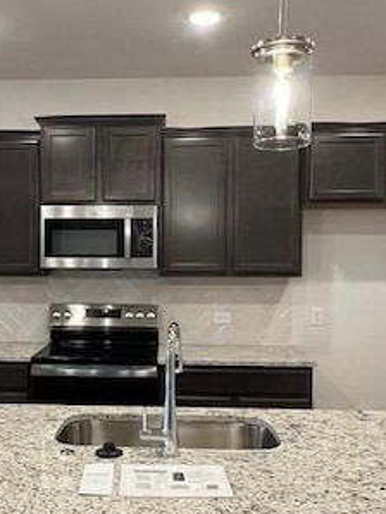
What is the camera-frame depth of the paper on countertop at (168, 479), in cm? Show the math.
Edges: (119, 480), (229, 481)
True size across the view ≈ 29.9 cm
Size in the image = √((229 − 119)² + (481 − 480)²) = 110 px
Focal length ≈ 620 px
Distance from the camera = focal length × true size / size in the image = 620 × 29.9 / 110 = 168.5 cm
